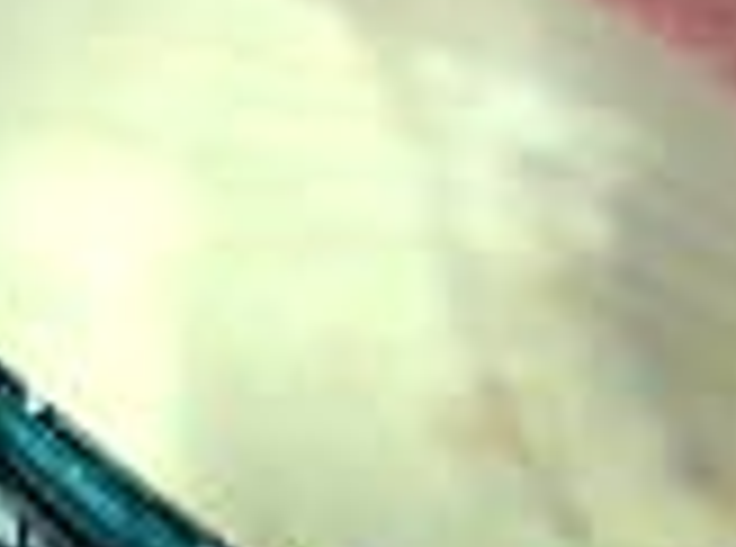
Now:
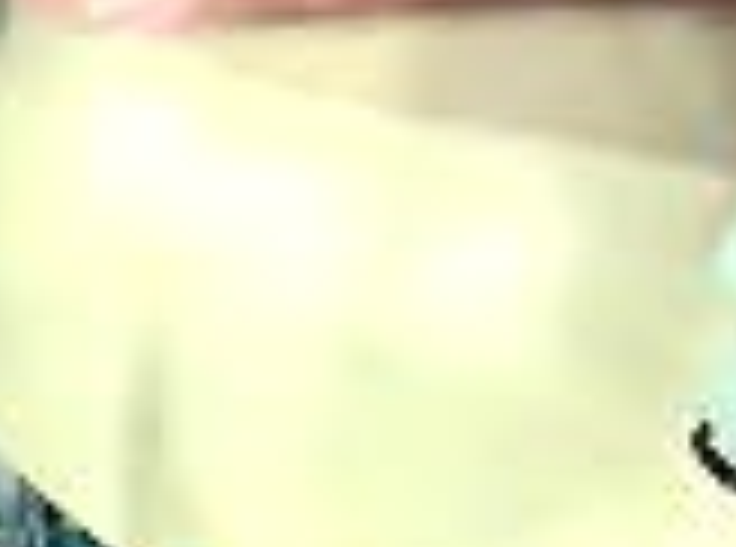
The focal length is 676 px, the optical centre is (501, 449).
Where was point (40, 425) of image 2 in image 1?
out of view
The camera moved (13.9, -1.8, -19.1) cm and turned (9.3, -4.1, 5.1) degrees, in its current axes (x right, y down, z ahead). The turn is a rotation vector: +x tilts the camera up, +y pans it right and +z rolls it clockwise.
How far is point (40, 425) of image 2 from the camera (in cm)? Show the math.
In image 1: out of view, so can't triangulate
Depth ≈ 31.7 cm
